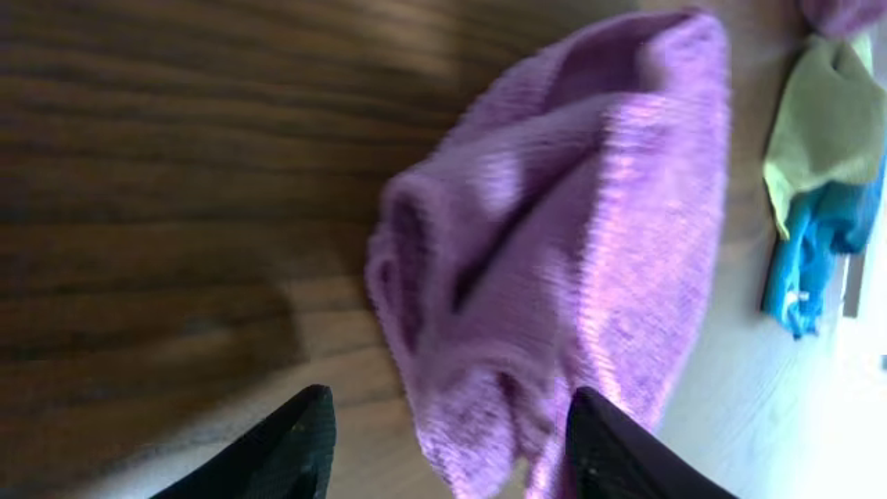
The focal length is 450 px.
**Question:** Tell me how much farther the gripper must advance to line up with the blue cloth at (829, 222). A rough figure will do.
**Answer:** 29 cm.

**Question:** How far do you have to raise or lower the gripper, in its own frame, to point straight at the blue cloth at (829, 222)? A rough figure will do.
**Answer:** Down: 8 cm.

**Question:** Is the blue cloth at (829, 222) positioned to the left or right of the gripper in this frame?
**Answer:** Right.

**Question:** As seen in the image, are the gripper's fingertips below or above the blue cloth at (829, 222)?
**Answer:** Below.

